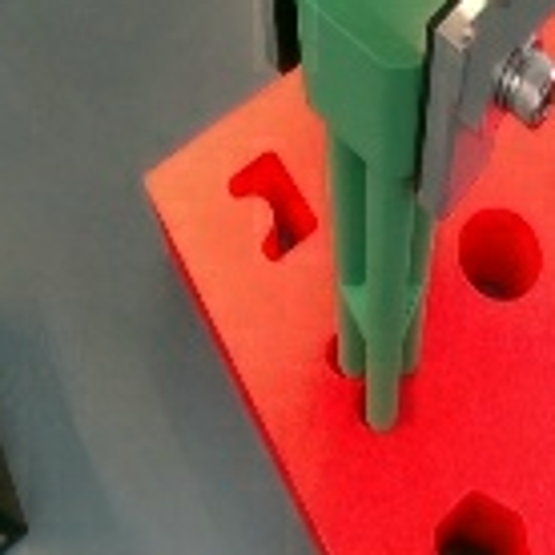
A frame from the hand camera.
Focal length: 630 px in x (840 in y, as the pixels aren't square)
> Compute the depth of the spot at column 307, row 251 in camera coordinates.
27.2 cm
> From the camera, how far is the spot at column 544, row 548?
21.4 cm
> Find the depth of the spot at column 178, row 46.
39.8 cm
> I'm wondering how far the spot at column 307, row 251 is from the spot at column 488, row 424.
9.2 cm
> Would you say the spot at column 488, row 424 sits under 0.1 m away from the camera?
No
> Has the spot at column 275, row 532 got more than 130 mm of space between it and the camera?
Yes
